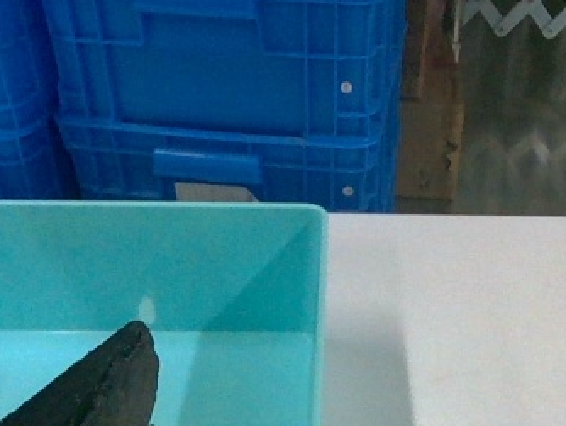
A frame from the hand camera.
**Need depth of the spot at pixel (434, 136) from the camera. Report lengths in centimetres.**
106.5 cm

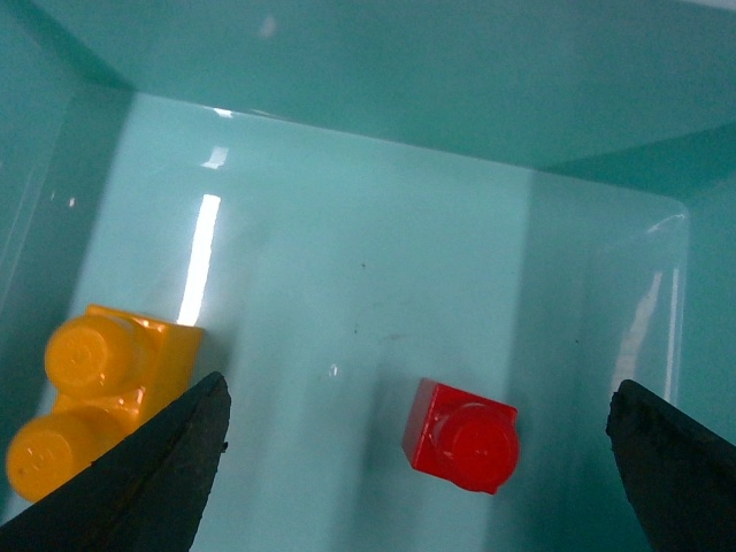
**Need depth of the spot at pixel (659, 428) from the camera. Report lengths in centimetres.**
8.6 cm

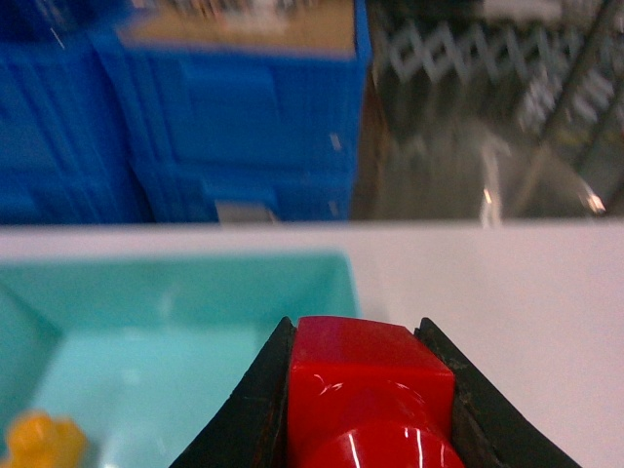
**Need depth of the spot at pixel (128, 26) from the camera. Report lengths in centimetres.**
49.3 cm

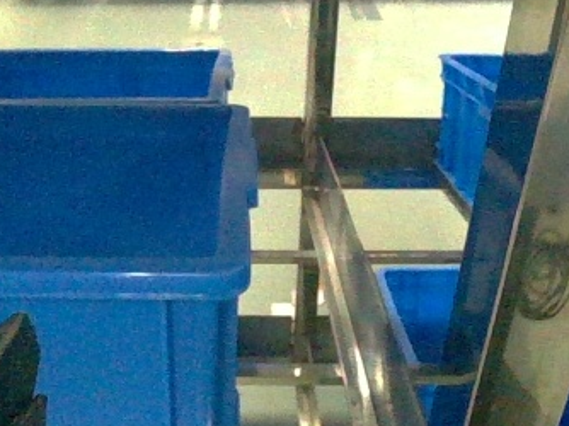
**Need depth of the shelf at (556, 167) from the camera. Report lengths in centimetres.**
21.3 cm

